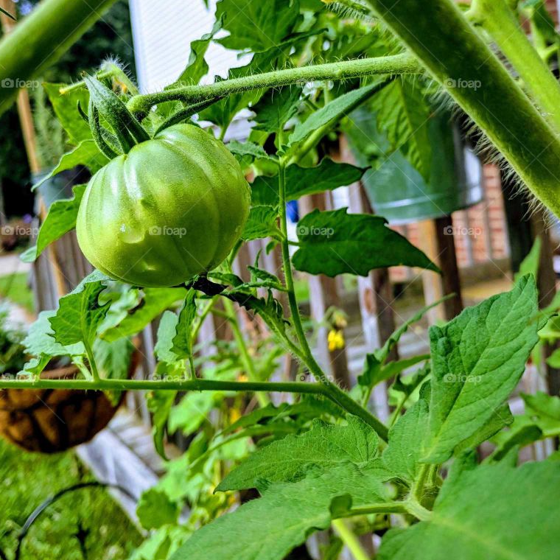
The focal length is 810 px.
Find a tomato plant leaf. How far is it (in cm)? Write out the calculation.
Pixel: (479, 365)
Edge pixels: (426, 460), (530, 274)
Size in the image = sqrt((530 - 426)^2 + (460 - 274)^2) = 213 px
Physical size ≈ 6.8 cm
Distance = focal length * physical size / size in the image = 810 * 6.8 / 213 = 25.9 cm
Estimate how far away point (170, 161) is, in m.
0.27
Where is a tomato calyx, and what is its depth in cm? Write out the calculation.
Pixel: (112, 121)
Edge pixels: (88, 77), (128, 151)
Size in the image = sqrt((128 - 88)^2 + (151 - 77)^2) = 84 px
Physical size ≈ 2.9 cm
Distance = focal length * physical size / size in the image = 810 * 2.9 / 84 = 28.0 cm
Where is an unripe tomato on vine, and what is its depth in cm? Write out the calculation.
Pixel: (160, 202)
Edge pixels: (138, 285), (183, 123)
Size in the image = sqrt((183 - 138)^2 + (285 - 123)^2) = 168 px
Physical size ≈ 5.6 cm
Distance = focal length * physical size / size in the image = 810 * 5.6 / 168 = 27.0 cm
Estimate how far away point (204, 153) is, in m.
0.27
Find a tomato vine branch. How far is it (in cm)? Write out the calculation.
Pixel: (279, 79)
Edge pixels: (129, 102), (415, 60)
Size in the image = sqrt((415 - 129)^2 + (102 - 60)^2) = 289 px
Physical size ≈ 9.7 cm
Distance = focal length * physical size / size in the image = 810 * 9.7 / 289 = 27.2 cm
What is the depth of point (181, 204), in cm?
26.5
